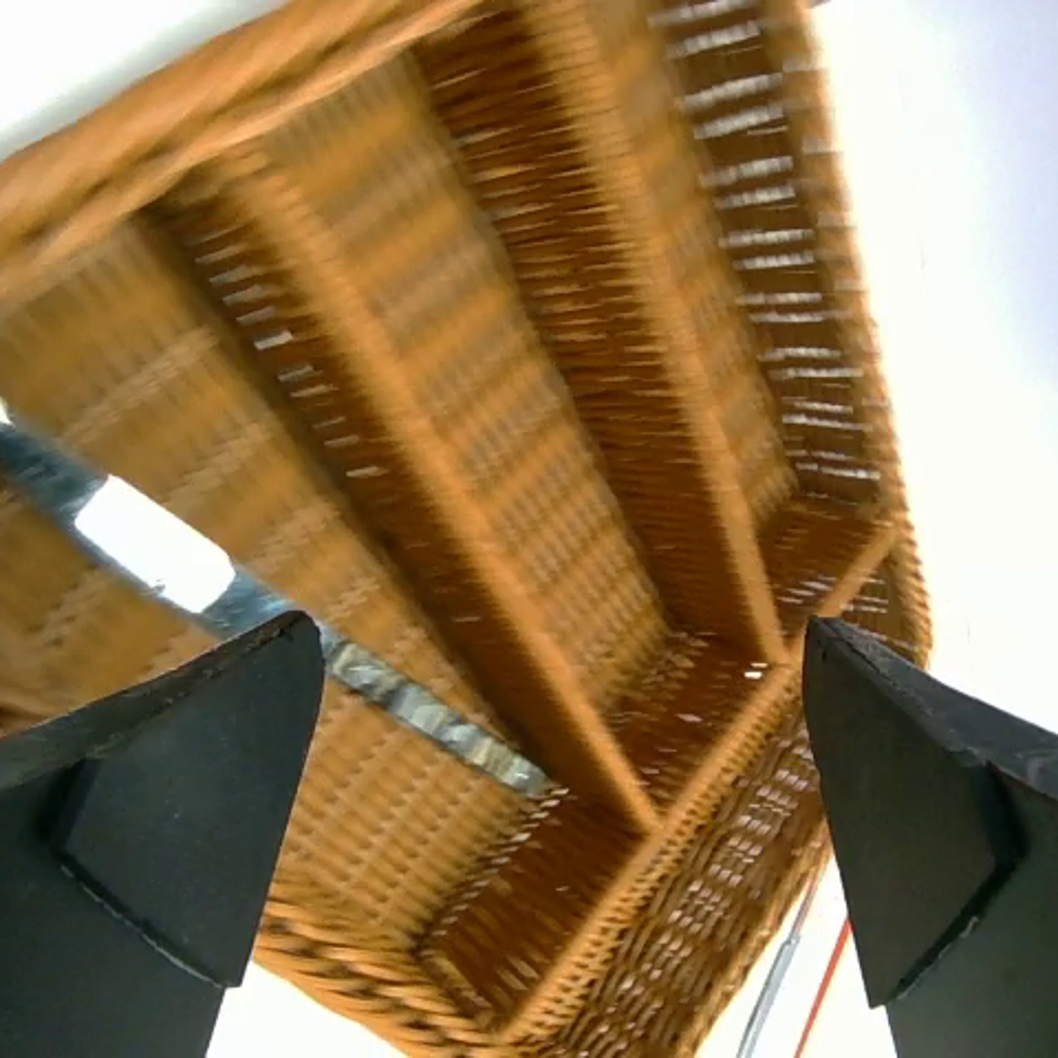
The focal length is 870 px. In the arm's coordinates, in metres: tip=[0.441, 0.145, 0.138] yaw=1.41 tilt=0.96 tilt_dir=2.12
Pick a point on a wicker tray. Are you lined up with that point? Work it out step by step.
Wicker tray: at (461, 303)
Spot straight below the gripper: (241, 503)
Gap right in the picture ≈ 0.074 m
Gap up in the picture ≈ 0.048 m
Picture right, in the arm's axes = (cos(yaw), sin(yaw)) = (cos(1.41), sin(1.41)) = (0.160, 0.987)
Picture up, in the arm's axes = (-sin(yaw), cos(yaw)) = (-0.987, 0.160)
Move = gap right × picture right + gap up × picture up = 0.074 × (0.160, 0.987) + 0.048 × (-0.987, 0.160) = (-0.036, 0.081) m
Goal = tip + move = (0.441, 0.145) + (-0.036, 0.081) = (0.405, 0.226) m
Length of the move = √((-0.036)² + 0.081²) = 0.089 m
Lined up (within 0.02 m)? 0.089 ≥ 0.02, so no
